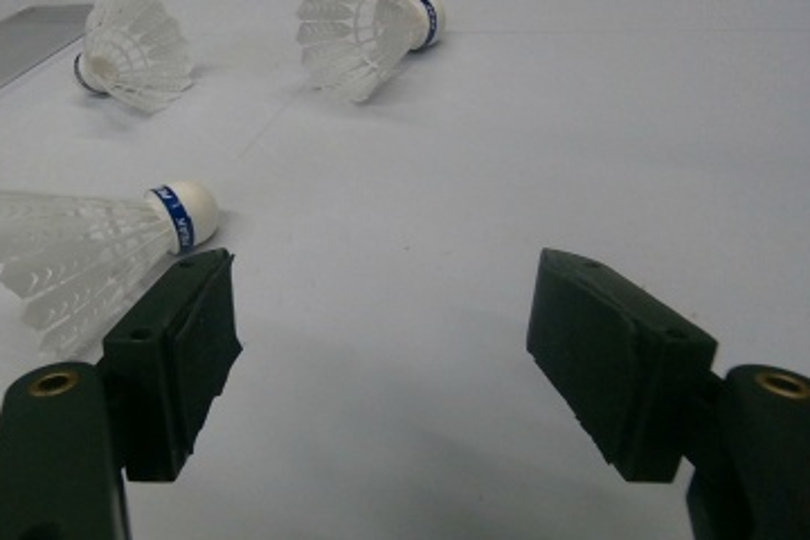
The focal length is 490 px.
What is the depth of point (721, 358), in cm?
12.7
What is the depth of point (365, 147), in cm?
22.0
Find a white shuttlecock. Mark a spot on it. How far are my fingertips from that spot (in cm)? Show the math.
Where the fingertips would meet: pixel (382, 298), depth ≈ 11.2 cm
White shuttlecock: pixel (79, 246), depth ≈ 15.0 cm
Forward = object depth - fingertip depth = 15.0 - 11.2 = 3.8 cm
Right of the fingertips ≈ -9.0 cm
Down from the fingertips ≈ -1.4 cm
Straight-line distance = sqrt(forward^2 + right^2 + down^2) = sqrt(3.8^2 + (-9.0)^2 + (-1.4)^2) = 9.9 cm
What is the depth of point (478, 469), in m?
0.119
